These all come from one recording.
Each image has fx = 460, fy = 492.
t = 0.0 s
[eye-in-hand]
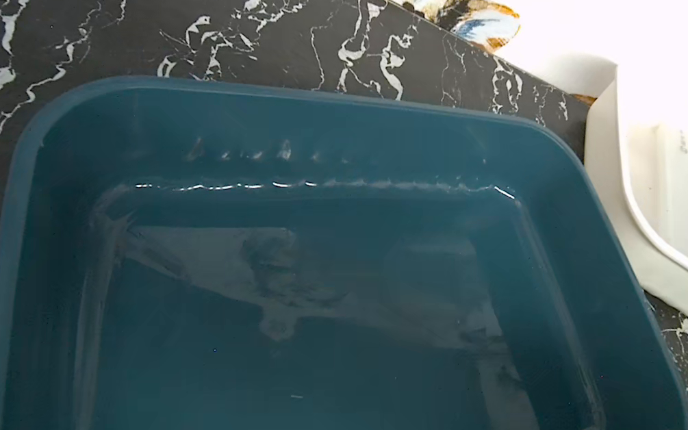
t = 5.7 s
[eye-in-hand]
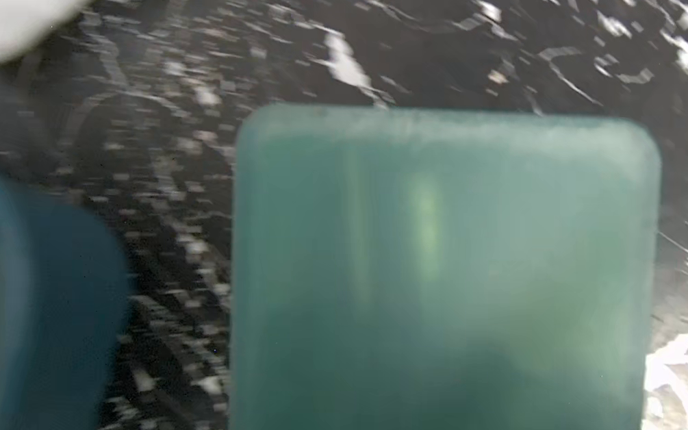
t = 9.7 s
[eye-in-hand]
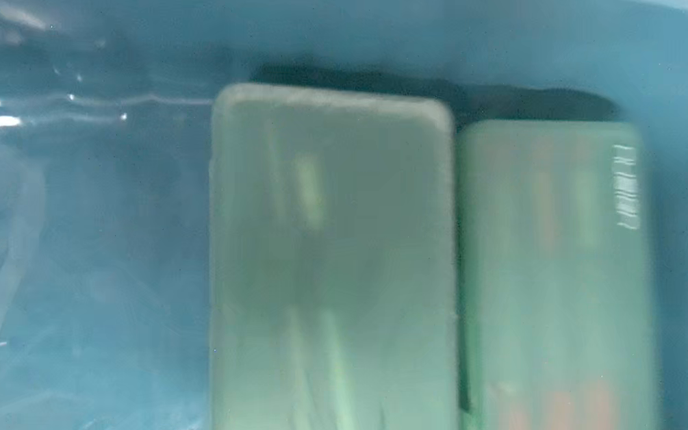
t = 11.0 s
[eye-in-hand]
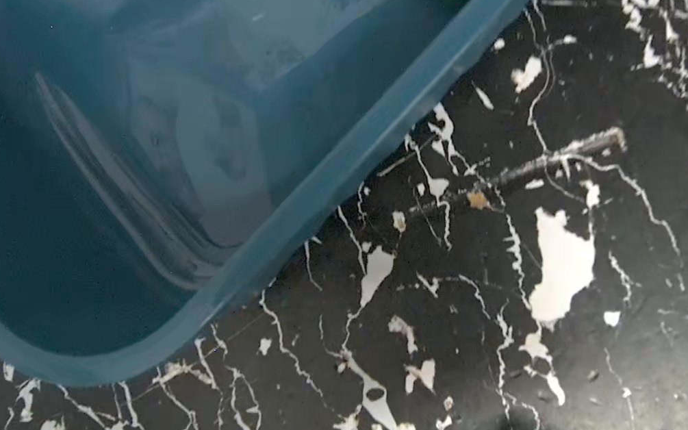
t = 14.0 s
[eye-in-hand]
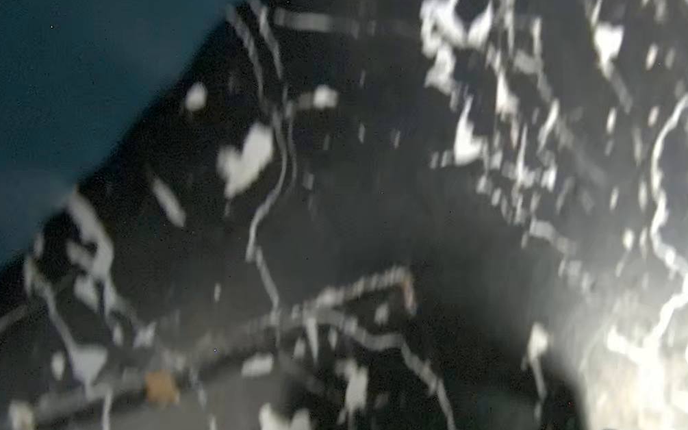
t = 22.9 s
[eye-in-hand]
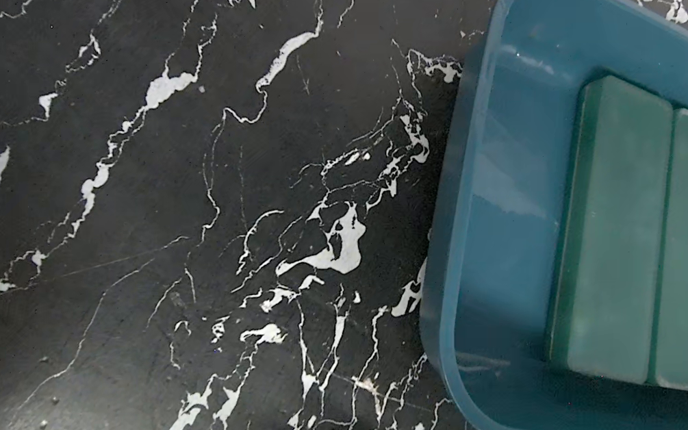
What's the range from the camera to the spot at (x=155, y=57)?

10.6 inches

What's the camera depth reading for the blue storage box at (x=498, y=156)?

12.0 inches

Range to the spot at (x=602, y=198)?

11.4 inches

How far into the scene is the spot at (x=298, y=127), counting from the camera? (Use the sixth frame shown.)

11.1 inches

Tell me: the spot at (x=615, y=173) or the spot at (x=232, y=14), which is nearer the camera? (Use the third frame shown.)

The spot at (x=232, y=14)

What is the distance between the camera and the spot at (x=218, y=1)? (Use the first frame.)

15.4 inches

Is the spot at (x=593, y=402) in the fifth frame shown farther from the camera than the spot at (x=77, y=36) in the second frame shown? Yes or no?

No

